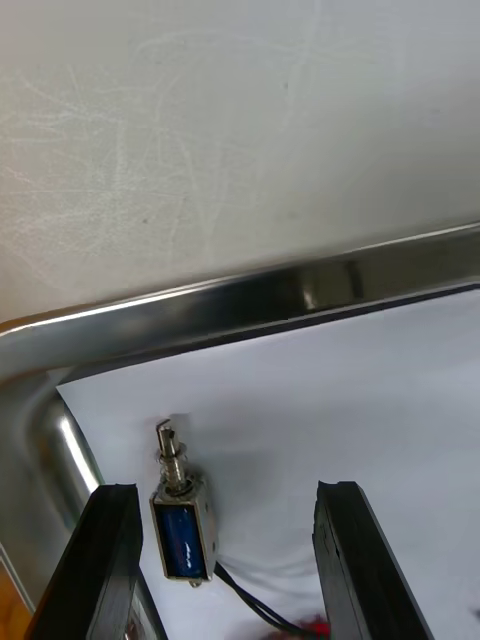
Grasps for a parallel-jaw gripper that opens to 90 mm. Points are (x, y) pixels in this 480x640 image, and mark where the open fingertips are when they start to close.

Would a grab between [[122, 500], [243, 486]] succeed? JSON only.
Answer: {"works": true}

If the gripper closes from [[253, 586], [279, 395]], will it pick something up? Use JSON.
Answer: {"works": false, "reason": "misses"}

